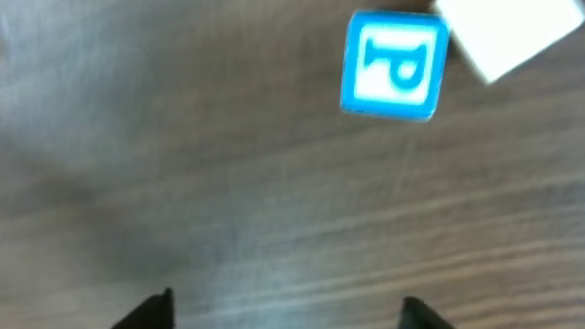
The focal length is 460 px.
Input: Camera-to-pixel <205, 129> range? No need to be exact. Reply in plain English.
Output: The camera is 8 inches from pixel <205, 129>.
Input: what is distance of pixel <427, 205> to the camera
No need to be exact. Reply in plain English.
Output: 7 inches or so.
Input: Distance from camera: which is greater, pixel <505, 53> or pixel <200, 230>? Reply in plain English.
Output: Pixel <200, 230> sits farther back.
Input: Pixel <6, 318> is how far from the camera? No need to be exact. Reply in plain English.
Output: Maybe 10 inches.
